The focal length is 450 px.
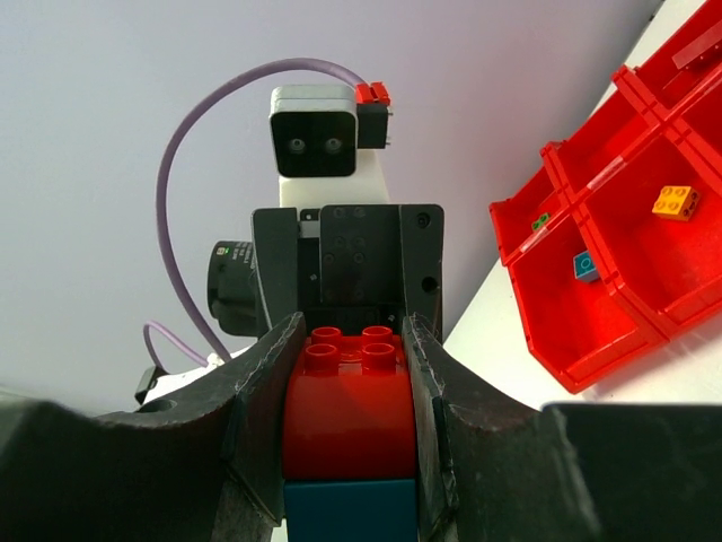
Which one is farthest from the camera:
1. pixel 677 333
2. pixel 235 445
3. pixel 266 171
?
pixel 266 171

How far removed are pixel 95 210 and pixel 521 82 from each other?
0.681m

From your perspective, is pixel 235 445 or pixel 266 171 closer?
pixel 235 445

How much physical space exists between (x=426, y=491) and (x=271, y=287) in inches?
5.32

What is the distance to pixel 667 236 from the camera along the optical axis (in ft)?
1.576

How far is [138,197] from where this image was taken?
666mm

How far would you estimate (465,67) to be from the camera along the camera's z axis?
2.173 ft

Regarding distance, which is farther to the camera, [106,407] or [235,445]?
[106,407]

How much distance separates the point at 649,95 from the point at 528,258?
220 millimetres

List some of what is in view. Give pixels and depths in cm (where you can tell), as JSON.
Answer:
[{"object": "cyan brick", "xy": [584, 265]}, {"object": "green brick", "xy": [542, 220]}, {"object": "yellow brick", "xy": [675, 201], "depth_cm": 46.6}]

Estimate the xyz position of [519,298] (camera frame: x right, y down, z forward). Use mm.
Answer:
(183, 36, 542)

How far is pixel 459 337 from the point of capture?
2.533 ft

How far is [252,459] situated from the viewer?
0.080 metres

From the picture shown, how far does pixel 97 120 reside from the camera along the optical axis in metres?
0.618

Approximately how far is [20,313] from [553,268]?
2.684ft

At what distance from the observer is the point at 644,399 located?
1.446 ft

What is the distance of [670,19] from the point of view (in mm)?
596

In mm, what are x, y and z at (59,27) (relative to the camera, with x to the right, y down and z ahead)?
(-404, -314, 571)
